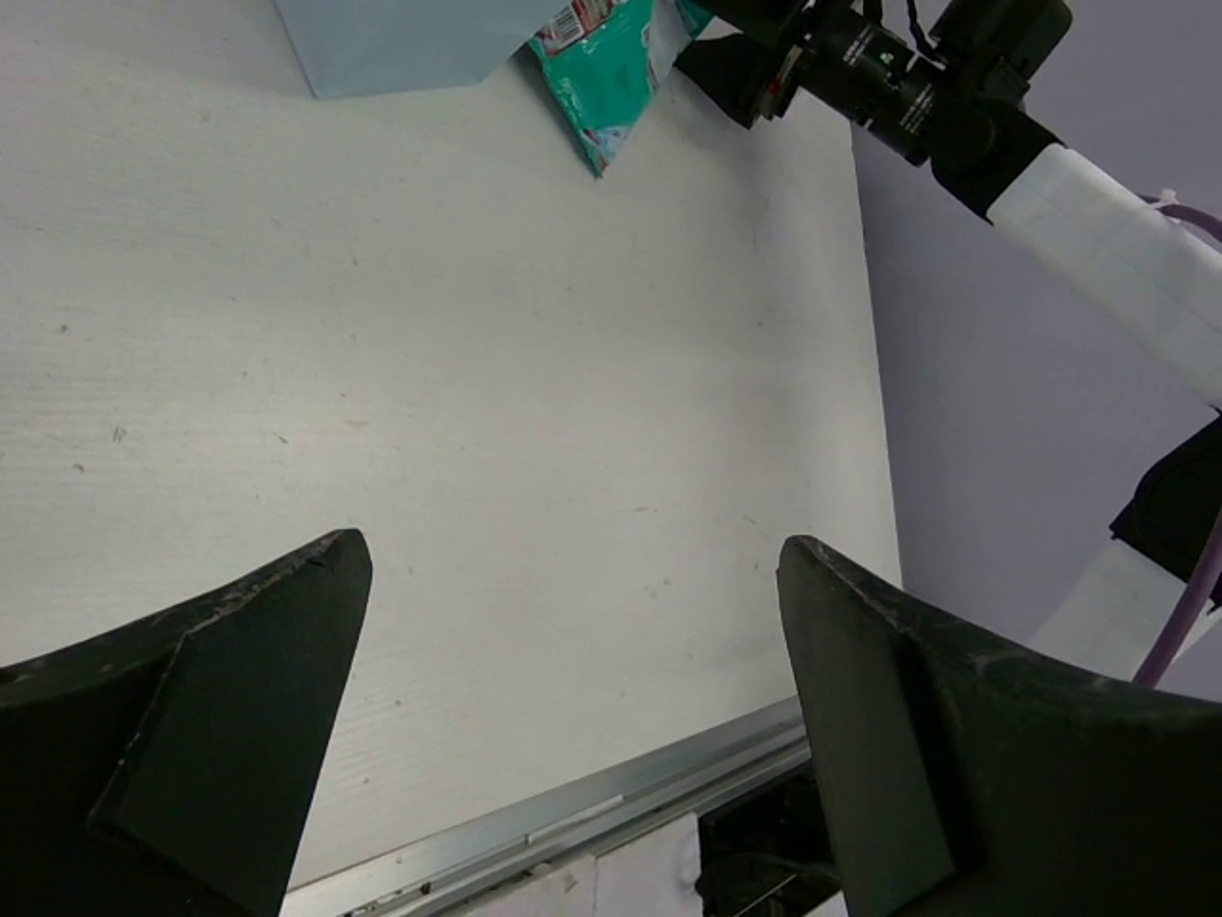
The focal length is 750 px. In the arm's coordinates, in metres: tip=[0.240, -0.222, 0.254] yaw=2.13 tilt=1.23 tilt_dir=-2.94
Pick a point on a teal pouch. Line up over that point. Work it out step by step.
Teal pouch: at (608, 52)
Spot straight below the gripper: (195, 583)
Gap right in the image ≈ 0.189 m
Gap up in the image ≈ 0.337 m
Image right, in the arm's axes = (cos(yaw), sin(yaw)) = (cos(2.13), sin(2.13)) = (-0.531, 0.848)
Image up, in the arm's axes = (-sin(yaw), cos(yaw)) = (-0.848, -0.531)
Move = gap right · image right + gap up · image up = 0.189 · (-0.531, 0.848) + 0.337 · (-0.848, -0.531) = (-0.386, -0.019) m
Goal = tip + move = (0.240, -0.222) + (-0.386, -0.019) = (-0.146, -0.241) m
Length of the move = √((-0.386)² + (-0.019)²) = 0.386 m
Already lined up (within 0.02 m)? 0.386 ≥ 0.02, so no
